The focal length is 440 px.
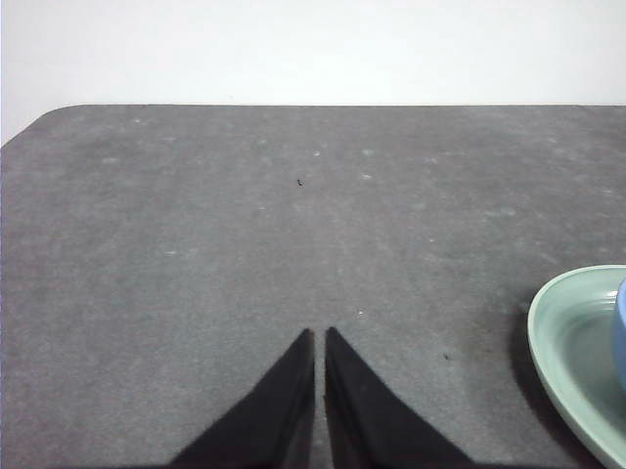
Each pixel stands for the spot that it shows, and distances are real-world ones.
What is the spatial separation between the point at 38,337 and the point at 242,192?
0.743 ft

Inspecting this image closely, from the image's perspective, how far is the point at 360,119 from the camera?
2.186 ft

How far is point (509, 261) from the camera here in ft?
1.21

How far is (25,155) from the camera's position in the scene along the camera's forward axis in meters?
0.51

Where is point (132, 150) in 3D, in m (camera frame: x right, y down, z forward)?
(-0.224, -0.100, 0.532)

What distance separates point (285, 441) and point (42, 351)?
25.4 centimetres

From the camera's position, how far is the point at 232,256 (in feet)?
1.18

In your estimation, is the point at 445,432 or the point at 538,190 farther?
the point at 538,190

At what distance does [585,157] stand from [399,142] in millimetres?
235

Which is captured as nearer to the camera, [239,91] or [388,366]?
[388,366]

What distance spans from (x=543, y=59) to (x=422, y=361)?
0.65 metres

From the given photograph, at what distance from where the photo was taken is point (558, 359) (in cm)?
27.7

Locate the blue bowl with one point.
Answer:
[620,331]

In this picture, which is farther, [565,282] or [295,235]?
[295,235]

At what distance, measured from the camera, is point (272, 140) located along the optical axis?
1.907 feet

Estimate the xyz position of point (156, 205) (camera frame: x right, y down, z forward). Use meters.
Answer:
(-0.156, -0.028, 0.423)

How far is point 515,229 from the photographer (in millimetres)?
413

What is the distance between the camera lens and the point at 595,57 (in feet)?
2.41
